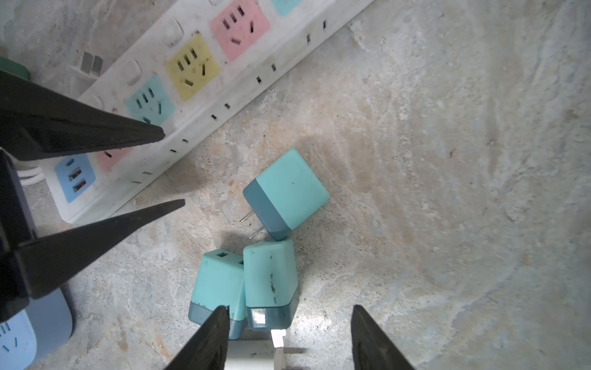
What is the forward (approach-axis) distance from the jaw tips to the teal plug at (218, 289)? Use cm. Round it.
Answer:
4
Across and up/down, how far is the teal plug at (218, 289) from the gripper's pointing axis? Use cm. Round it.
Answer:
left by 5, down by 3
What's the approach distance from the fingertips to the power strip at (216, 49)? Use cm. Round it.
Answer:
11
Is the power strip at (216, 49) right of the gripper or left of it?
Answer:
left
